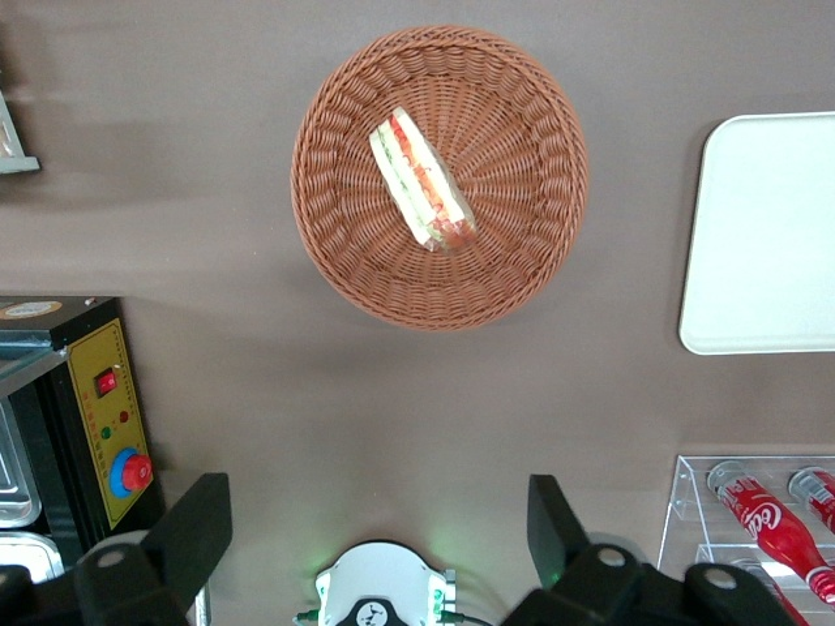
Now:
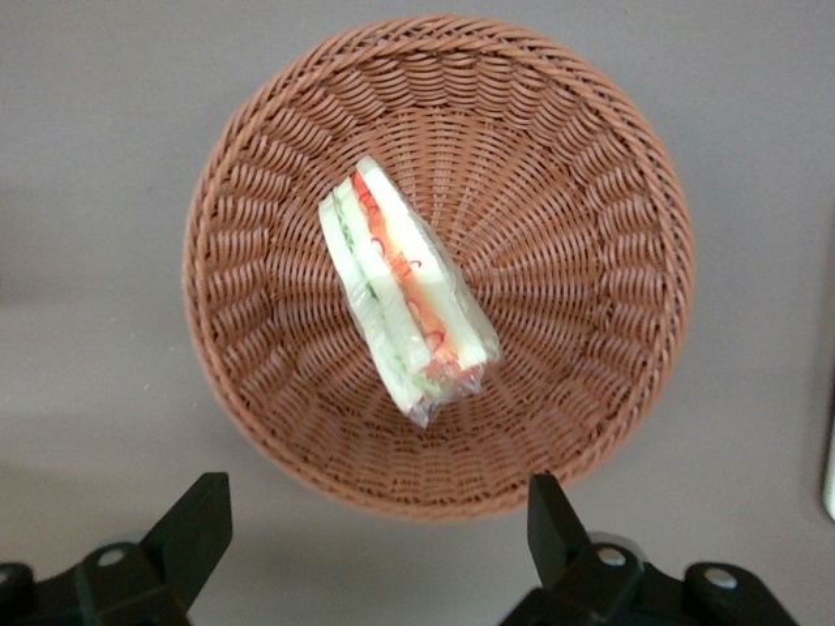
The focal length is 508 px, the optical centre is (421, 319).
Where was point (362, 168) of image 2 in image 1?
[396, 114]
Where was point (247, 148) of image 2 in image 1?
[330, 101]
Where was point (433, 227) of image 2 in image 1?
[438, 151]
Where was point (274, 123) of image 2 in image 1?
[347, 86]
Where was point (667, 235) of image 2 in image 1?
[572, 157]
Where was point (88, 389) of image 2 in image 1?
[218, 253]
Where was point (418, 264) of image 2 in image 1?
[429, 169]
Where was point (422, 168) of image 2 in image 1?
[431, 114]
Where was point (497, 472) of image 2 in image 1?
[473, 303]
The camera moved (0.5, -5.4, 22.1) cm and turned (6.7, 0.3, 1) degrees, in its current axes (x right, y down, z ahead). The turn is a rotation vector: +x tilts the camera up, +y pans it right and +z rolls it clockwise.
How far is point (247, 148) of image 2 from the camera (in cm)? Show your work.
In image 1: (330, 101)
Lens distortion: small
Without the rotation = (330, 101) rotated by (-6.7, -0.3, -1) degrees = (328, 170)
Parallax in x = 328 − 247 = 81 px
Pixels from centre = 328 − 421 = -93 px
Depth = (focal length × move right − pixels from centre × move ahead) / parallax = (508 × 0.5 − (-93) × 22.1) / 81 = (254 − (-2055.3)) / 81 = 2309.3 / 81 = 28.5 cm
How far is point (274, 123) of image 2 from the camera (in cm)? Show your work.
In image 1: (347, 86)
Lens distortion: small
Without the rotation = (347, 86) rotated by (-6.7, -0.3, -1) degrees = (344, 156)
Parallax in x = 344 − 274 = 70 px
Pixels from centre = 344 − 421 = -77 px
Depth = (focal length × move right − pixels from centre × move ahead) / parallax = (508 × 0.5 − (-77) × 22.1) / 70 = (254 − (-1701.7)) / 70 = 1955.7 / 70 = 27.9 cm
